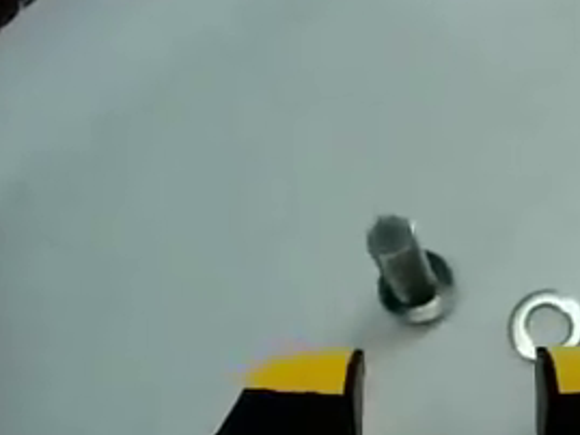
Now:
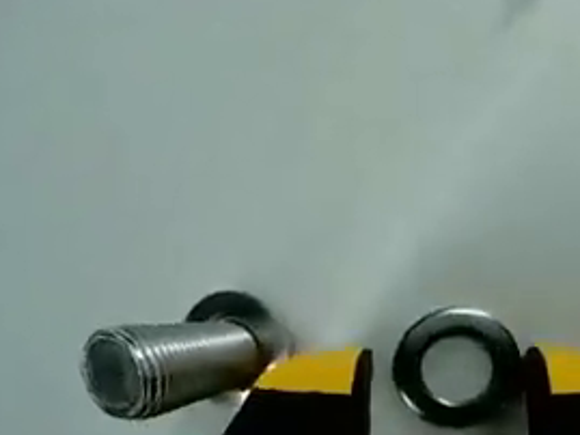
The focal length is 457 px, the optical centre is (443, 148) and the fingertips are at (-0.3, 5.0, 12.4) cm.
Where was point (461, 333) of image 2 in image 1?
[553, 307]
